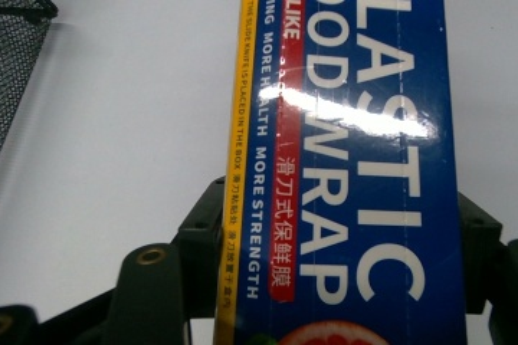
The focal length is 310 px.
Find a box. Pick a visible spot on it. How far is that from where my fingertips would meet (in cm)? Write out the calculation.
Where the fingertips would meet: pixel (323, 196), depth ≈ 11.2 cm
Box: pixel (340, 275), depth ≈ 6.9 cm
Ahead = object depth - fingertip depth = 6.9 - 11.2 = -4.3 cm
Right of the fingertips ≈ 0.0 cm
Down from the fingertips ≈ 1.4 cm
Straight-line distance = sqrt(ahead^2 + right^2 + down^2) = sqrt((-4.3)^2 + 0.0^2 + 1.4^2) = 4.5 cm
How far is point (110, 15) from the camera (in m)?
0.267
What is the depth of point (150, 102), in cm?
24.2
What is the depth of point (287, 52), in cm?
8.2
